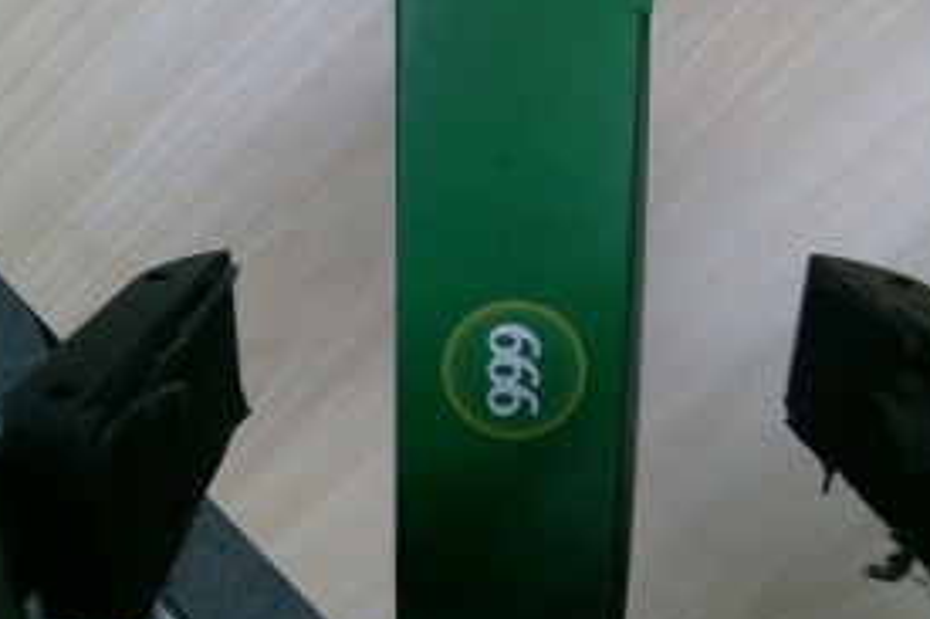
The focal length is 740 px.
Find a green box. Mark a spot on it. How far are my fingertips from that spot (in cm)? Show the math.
Where the fingertips would meet: pixel (511, 306), depth ~ 11.4 cm
Green box: pixel (522, 28), depth ~ 7.9 cm
Ahead = object depth - fingertip depth = 7.9 - 11.4 = -3.5 cm
Right of the fingertips ~ -0.2 cm
Down from the fingertips ~ -3.2 cm
Total distance = sqrt(ahead**2 + right**2 + down**2) = sqrt((-3.5)**2 + (-0.2)**2 + (-3.2)**2) = 4.7 cm
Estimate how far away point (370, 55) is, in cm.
22.1
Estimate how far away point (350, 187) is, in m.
0.229
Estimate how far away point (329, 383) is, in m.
0.240
